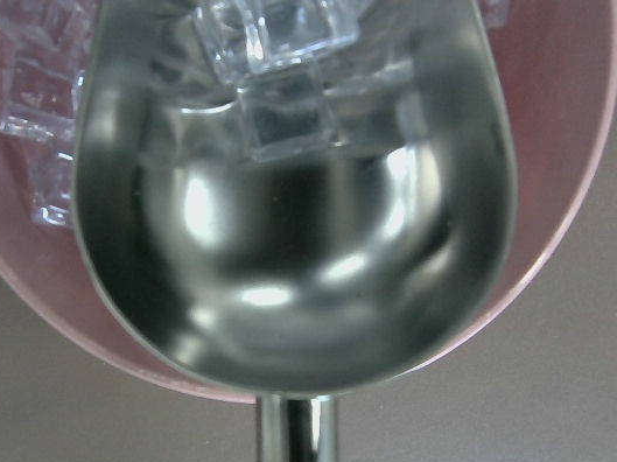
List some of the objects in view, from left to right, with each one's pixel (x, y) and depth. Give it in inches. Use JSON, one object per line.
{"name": "clear plastic cube", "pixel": [41, 103], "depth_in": 6.8}
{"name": "clear plastic cube", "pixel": [50, 174], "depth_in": 7.0}
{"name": "clear plastic cube", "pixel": [242, 39], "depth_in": 5.7}
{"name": "clear plastic cube", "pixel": [286, 113], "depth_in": 5.6}

